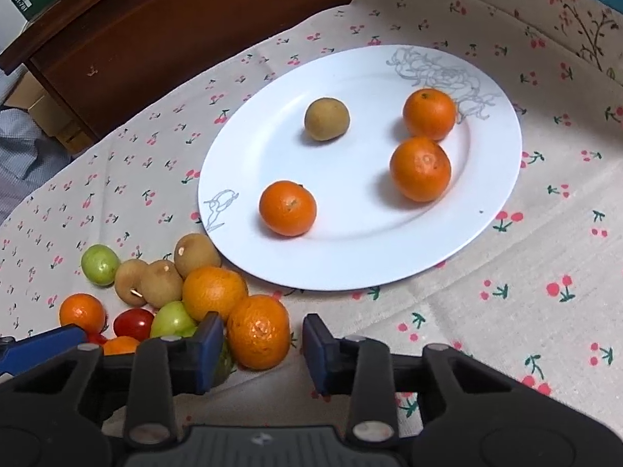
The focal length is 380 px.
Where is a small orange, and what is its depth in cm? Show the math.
Position in the image: (258, 334)
Opposite edges: (255, 295), (261, 369)
Size in the image = √((261 − 255)² + (369 − 295)²) = 74 px
Real size ≈ 3.4 cm
Depth = focal length × real size / size in the image = 380 × 3.4 / 74 = 17.5 cm
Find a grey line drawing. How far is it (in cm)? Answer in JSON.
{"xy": [414, 65], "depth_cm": 24.0}
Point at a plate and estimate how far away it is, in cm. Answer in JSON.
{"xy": [369, 237], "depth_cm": 18.4}
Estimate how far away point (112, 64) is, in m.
0.40
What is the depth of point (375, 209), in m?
0.20
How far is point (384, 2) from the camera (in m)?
0.32
